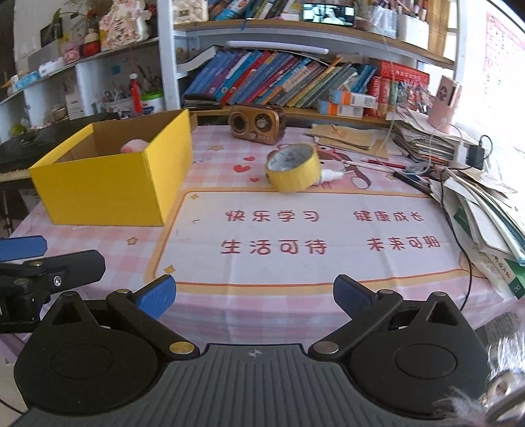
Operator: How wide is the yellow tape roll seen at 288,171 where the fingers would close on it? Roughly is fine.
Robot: 9 centimetres
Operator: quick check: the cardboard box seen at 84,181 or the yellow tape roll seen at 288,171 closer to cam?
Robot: The cardboard box
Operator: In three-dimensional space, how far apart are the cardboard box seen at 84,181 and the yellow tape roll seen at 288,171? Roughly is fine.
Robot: 30 centimetres
